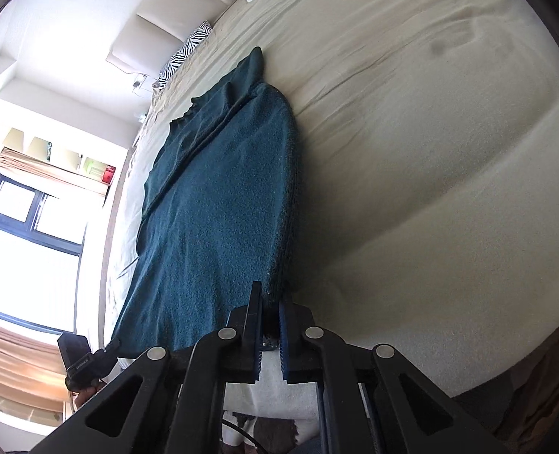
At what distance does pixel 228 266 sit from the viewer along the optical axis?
25.0 cm

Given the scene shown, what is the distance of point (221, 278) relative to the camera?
0.827ft

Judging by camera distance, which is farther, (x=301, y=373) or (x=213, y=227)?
(x=213, y=227)

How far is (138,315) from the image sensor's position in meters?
0.382

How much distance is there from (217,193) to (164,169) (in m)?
0.289

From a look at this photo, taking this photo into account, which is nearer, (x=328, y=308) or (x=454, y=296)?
(x=454, y=296)

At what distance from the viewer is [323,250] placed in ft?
0.614

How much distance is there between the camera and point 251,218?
0.793ft

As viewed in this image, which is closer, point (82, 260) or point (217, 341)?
point (217, 341)

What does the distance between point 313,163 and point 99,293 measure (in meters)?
1.709

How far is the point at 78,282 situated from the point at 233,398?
2.670 meters

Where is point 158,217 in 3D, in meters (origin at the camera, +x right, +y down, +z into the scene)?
(-0.267, -0.021, 0.459)

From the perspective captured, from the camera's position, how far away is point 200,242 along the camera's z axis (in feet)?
0.981

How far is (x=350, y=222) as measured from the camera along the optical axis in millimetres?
178

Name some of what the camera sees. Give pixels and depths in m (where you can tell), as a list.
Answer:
- window [23, 243]
- sweater [215, 212]: 0.293 m

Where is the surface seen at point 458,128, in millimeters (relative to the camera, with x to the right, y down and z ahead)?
(141, -77, 127)

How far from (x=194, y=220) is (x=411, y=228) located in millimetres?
285

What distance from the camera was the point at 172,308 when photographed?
0.307 metres
